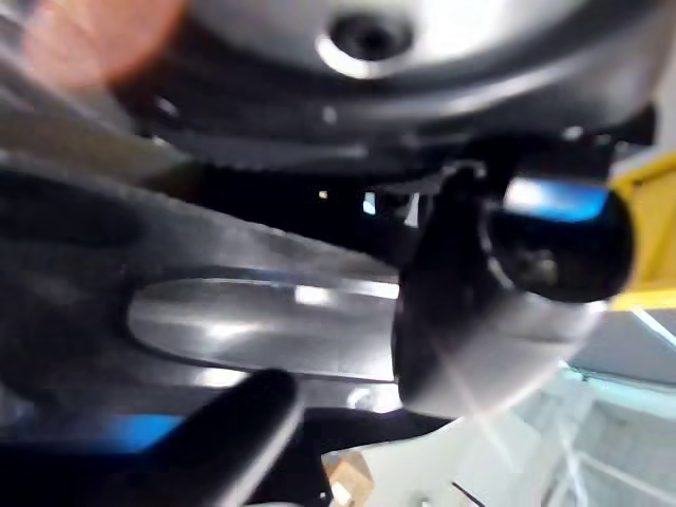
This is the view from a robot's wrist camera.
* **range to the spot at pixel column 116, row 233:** 3in
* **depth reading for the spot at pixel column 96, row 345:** 4in
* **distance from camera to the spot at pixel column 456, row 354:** 3in
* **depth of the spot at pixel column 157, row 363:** 4in
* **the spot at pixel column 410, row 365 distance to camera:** 3in
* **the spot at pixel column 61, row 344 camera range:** 4in
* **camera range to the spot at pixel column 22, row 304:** 4in
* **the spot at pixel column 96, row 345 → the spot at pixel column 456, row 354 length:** 5in
